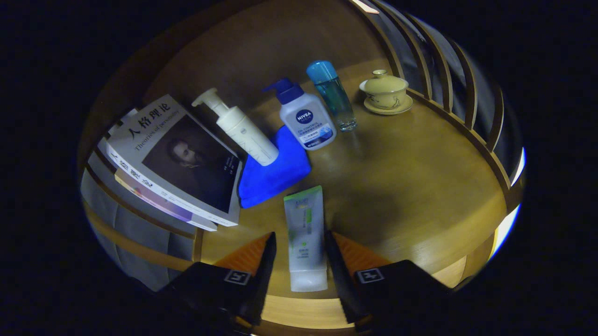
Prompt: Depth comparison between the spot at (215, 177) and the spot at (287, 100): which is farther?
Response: The spot at (215, 177)

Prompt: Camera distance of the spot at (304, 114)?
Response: 7.4 inches

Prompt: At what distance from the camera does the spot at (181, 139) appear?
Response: 7.1 inches

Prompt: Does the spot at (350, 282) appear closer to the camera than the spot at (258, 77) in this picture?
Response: Yep

